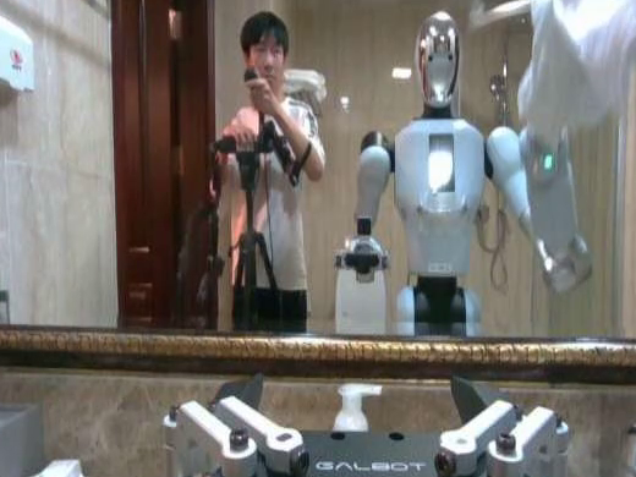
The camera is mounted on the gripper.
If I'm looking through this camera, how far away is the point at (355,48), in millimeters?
2473 millimeters
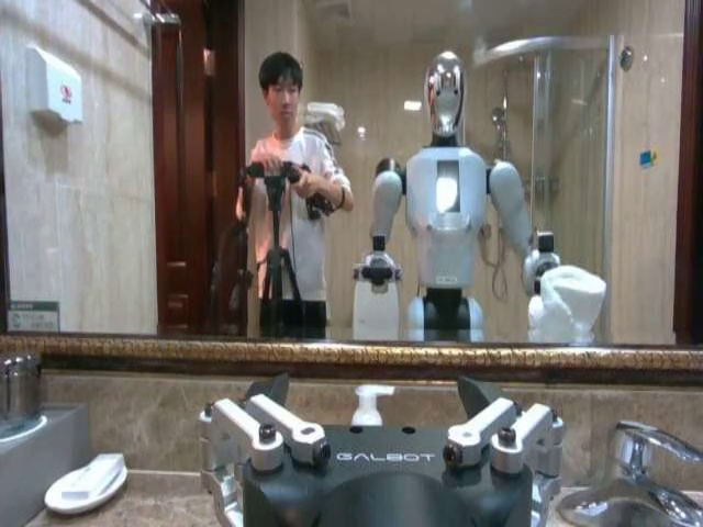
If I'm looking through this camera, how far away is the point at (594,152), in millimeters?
2156 millimeters
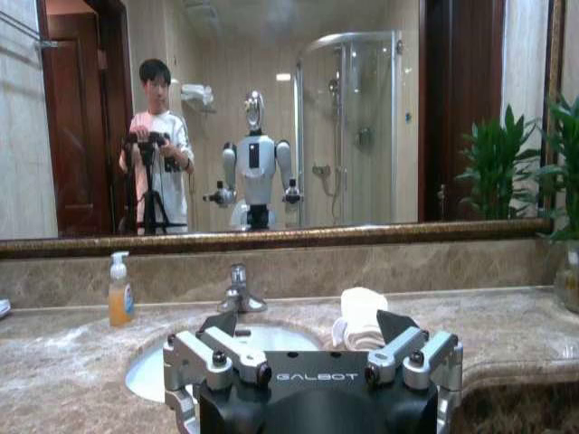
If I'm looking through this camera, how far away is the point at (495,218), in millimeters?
1108 millimeters
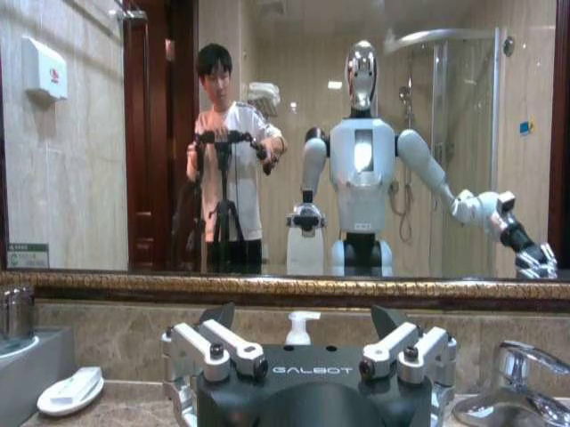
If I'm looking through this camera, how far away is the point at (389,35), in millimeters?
2220 millimeters
